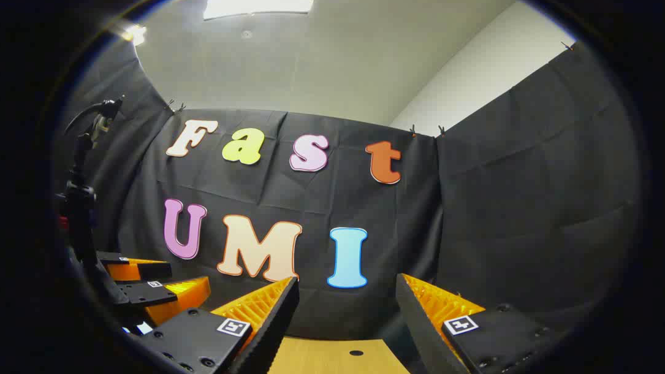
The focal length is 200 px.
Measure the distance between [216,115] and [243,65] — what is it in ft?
4.208

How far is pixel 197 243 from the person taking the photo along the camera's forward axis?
68.3 centimetres

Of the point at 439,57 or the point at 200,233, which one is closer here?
the point at 200,233

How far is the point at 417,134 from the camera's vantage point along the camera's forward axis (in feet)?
3.667

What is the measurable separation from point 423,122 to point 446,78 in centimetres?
58.7

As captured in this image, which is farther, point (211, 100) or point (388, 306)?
point (211, 100)

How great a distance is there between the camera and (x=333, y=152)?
3.238ft

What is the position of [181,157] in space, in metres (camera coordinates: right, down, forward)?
(-0.851, -0.190, 0.847)

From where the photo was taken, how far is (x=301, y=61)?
5.447 feet

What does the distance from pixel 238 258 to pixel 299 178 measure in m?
0.493

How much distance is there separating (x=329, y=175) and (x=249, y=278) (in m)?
0.638

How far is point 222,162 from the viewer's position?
34.59 inches

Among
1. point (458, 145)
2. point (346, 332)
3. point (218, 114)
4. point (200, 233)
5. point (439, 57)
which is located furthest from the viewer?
point (439, 57)

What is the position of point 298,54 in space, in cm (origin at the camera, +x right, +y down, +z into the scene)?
(-38.2, -154.1, 157.8)

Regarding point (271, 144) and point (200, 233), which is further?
point (271, 144)

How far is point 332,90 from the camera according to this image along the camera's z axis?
6.826 feet

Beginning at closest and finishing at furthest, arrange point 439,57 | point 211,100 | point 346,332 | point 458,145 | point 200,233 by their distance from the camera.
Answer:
point 346,332 < point 200,233 < point 458,145 < point 439,57 < point 211,100

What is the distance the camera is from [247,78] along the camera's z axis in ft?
6.163

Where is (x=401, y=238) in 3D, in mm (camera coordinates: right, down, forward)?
(310, 268, 826)

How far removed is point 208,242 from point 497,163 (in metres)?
1.316

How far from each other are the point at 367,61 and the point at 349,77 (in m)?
0.316

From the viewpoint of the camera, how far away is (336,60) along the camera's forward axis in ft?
5.395

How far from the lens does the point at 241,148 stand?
93.3 centimetres
